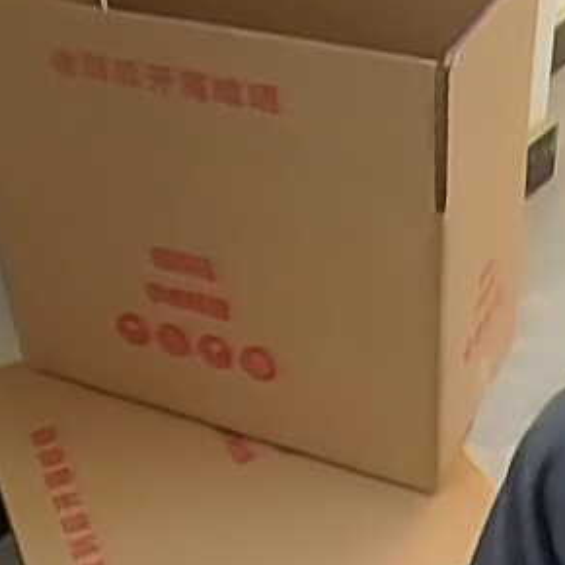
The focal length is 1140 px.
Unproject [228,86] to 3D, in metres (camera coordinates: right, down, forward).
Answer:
(-0.032, -0.117, 0.691)

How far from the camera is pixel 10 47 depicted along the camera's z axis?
2.461ft

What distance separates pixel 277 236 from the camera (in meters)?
0.74

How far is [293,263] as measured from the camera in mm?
754

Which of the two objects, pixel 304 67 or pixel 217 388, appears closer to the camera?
pixel 304 67

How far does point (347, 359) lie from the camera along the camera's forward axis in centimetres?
78.7

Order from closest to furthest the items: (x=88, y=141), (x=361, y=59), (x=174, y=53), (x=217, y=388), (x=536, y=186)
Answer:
(x=361, y=59)
(x=174, y=53)
(x=88, y=141)
(x=217, y=388)
(x=536, y=186)

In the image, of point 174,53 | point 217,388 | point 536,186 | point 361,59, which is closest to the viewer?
point 361,59

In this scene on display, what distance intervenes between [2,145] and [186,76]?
0.591 feet

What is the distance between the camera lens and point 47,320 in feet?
2.93

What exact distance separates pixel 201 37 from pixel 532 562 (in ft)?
1.23

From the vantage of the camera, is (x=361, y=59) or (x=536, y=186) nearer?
(x=361, y=59)

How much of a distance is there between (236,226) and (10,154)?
7.20 inches

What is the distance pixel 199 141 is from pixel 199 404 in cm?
23.5

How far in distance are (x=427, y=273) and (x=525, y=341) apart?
556mm

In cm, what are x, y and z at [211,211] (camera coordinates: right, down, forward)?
(-4.7, -4.7, 75.5)

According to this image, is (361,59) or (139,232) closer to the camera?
(361,59)

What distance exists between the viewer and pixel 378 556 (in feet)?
2.63

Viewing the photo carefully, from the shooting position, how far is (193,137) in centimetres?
72.0

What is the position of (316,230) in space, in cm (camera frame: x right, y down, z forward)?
(2.2, -3.3, 72.7)

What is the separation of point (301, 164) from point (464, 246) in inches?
19.83

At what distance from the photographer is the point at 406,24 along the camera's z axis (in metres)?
0.88

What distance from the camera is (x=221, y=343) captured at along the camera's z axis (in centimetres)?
82.1
